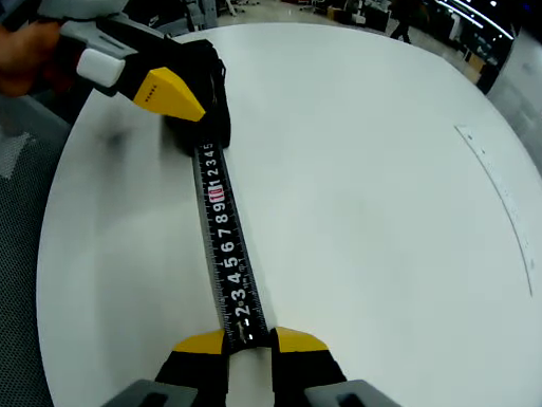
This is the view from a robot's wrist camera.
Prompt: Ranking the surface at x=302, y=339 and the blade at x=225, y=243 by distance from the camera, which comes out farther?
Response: The blade at x=225, y=243.

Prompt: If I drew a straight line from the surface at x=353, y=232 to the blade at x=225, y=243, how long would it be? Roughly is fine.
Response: About 9 centimetres.

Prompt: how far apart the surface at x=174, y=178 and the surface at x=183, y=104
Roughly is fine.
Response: About 7 centimetres.

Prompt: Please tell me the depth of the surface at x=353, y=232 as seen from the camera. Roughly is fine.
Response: About 16 centimetres.

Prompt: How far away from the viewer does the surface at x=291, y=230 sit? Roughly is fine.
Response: About 16 centimetres.

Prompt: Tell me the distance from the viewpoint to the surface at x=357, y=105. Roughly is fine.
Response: About 24 centimetres.

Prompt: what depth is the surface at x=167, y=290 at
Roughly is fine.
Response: About 13 centimetres.

